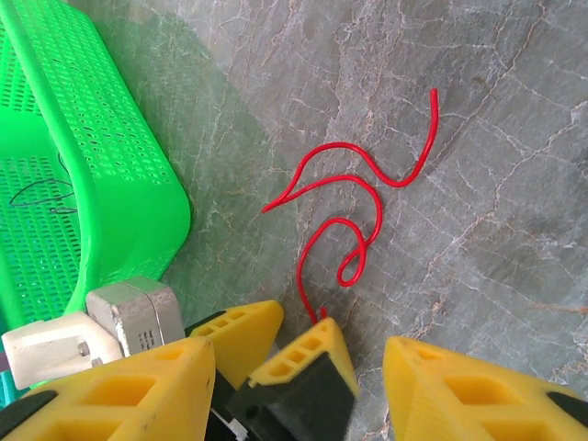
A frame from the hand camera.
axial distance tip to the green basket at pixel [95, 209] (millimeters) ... 118
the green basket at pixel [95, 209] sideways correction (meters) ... 0.117 to the left
